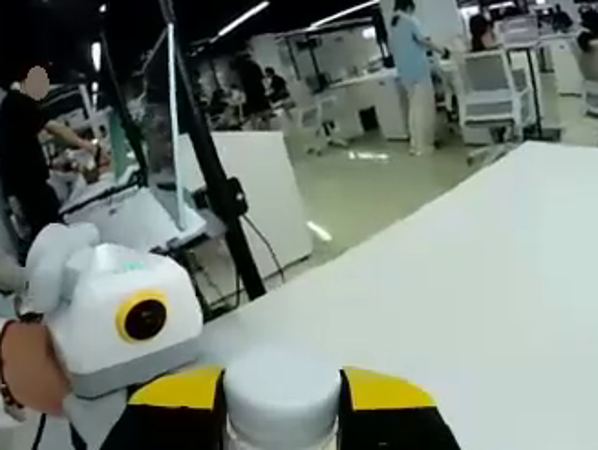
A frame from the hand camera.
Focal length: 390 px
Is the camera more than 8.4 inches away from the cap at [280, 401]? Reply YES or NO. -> NO.
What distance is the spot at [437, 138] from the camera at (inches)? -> 143.4 inches.
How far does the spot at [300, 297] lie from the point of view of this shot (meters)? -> 0.534 meters.
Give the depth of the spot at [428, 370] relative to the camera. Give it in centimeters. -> 34.9 centimeters.
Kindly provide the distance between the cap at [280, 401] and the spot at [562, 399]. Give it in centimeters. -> 30.4 centimeters.
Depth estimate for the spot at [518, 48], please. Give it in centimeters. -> 261.7 centimeters.
